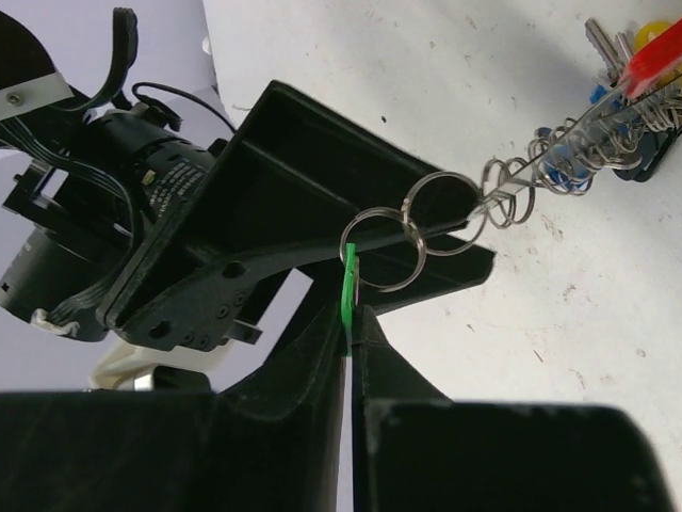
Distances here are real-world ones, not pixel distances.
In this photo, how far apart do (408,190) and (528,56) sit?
178mm

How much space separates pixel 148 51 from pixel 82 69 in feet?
0.38

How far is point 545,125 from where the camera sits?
0.923 ft

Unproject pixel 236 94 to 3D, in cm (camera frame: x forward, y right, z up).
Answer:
(82.4, -18.3, 28.4)

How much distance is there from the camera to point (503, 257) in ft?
1.24

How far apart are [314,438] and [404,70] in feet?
1.18

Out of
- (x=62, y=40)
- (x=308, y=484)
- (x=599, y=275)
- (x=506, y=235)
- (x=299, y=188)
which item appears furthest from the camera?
(x=62, y=40)

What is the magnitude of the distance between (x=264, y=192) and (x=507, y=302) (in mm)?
305

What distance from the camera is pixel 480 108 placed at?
0.32m

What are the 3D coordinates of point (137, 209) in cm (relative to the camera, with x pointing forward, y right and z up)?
(21.0, -9.0, 2.1)

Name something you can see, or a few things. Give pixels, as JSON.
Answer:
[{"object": "green key tag", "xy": [350, 280]}]

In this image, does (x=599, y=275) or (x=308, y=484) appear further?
(x=599, y=275)

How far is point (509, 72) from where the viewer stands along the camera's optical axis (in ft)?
0.93

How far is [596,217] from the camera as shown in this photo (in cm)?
27.7

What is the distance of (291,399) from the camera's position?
0.07 metres

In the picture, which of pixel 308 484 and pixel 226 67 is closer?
pixel 308 484

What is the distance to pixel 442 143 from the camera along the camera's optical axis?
377 mm

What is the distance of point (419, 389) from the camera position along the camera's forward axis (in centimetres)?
7.9
